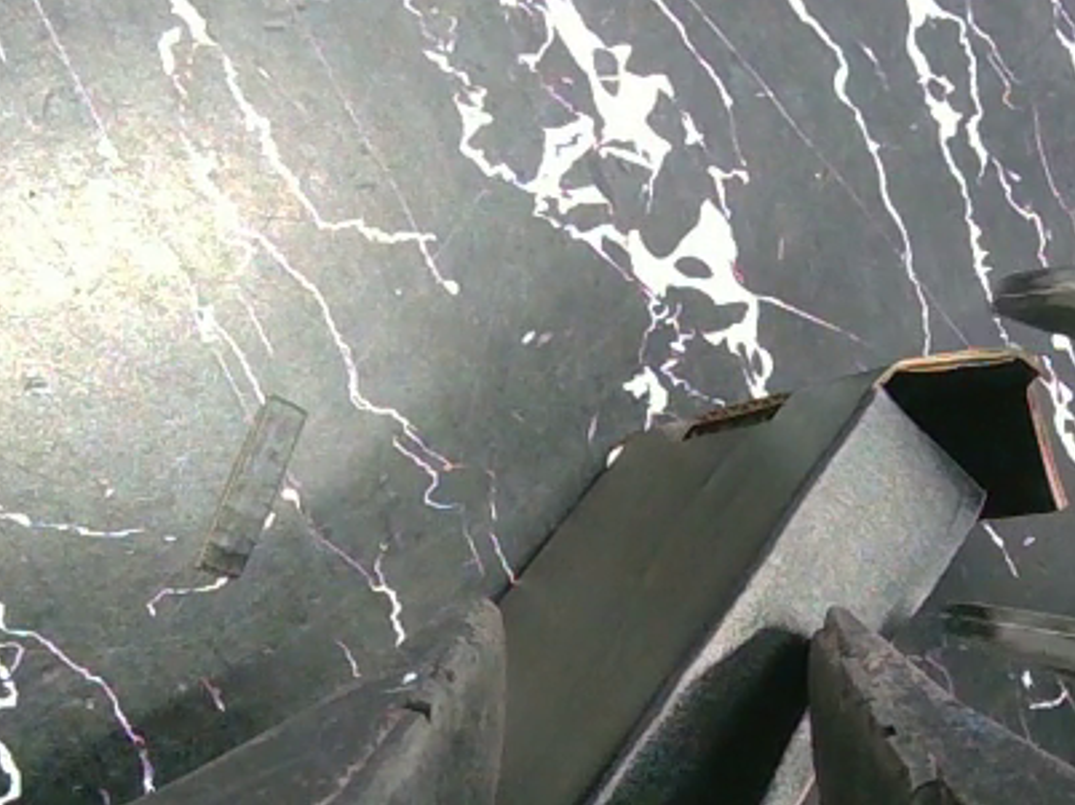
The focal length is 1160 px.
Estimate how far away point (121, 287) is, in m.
0.18
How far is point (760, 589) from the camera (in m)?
0.15
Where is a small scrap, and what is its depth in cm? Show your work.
Pixel: (260, 461)
Edge pixels: (219, 574), (285, 401)
Size in the image = sqrt((285 - 219)^2 + (574 - 401)^2) = 185 px
Real size: about 3.0 cm
Depth = focal length * real size / size in the image = 1160 * 3.0 / 185 = 18.8 cm
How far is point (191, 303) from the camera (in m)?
0.18
